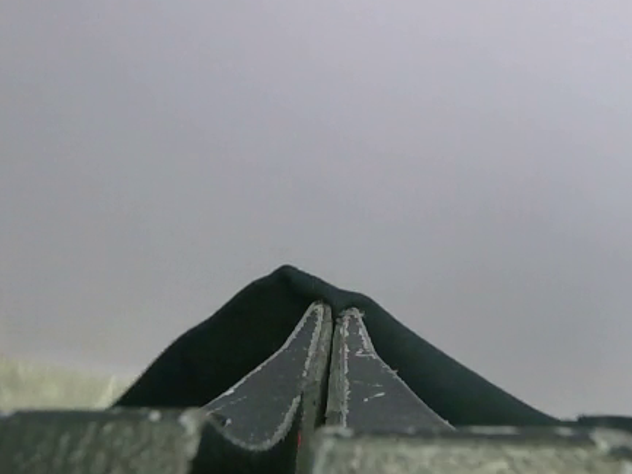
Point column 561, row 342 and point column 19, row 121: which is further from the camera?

point column 561, row 342

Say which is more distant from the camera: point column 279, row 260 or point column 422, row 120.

The farther one is point column 279, row 260.

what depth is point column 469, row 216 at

The camera is 19.4 inches from point column 469, row 216.

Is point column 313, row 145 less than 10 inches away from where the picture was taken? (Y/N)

N

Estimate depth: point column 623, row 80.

Around 15.8 inches.

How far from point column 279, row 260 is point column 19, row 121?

About 9.1 inches, straight-line.

